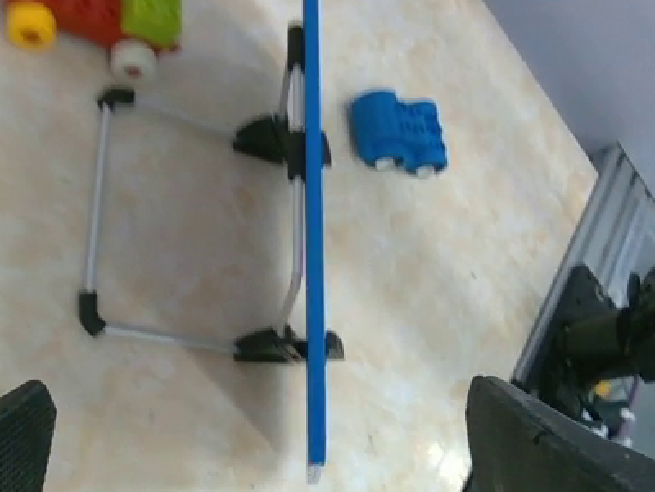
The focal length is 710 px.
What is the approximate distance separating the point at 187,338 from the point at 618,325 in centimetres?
39.2

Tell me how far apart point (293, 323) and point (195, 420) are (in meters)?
0.099

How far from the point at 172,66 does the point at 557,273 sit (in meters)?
0.440

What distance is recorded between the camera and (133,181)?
433 mm

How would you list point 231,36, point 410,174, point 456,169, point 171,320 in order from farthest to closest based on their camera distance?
point 456,169 > point 410,174 > point 231,36 > point 171,320

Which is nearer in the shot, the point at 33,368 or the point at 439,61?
the point at 33,368

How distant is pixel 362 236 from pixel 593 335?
0.795ft

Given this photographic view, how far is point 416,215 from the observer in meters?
0.606

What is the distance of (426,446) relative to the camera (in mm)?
533

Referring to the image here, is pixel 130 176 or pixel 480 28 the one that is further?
pixel 480 28

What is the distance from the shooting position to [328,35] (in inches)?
23.60

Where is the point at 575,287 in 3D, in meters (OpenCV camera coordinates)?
(0.243, 0.043, 0.724)

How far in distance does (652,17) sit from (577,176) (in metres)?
0.175

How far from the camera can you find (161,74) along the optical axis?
1.551ft

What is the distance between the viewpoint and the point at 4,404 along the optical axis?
0.116 metres

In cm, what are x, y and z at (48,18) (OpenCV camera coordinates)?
(-16.0, -12.9, 40.1)

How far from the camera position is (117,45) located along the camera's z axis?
0.435 metres

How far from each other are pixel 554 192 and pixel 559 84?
0.579 ft

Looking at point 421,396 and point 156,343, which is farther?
point 421,396

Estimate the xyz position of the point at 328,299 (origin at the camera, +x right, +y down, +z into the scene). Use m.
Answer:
(-0.001, 0.039, 0.511)

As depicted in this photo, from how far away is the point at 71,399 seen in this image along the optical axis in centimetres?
36.5

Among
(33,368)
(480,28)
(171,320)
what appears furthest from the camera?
(480,28)

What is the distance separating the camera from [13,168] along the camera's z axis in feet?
1.258
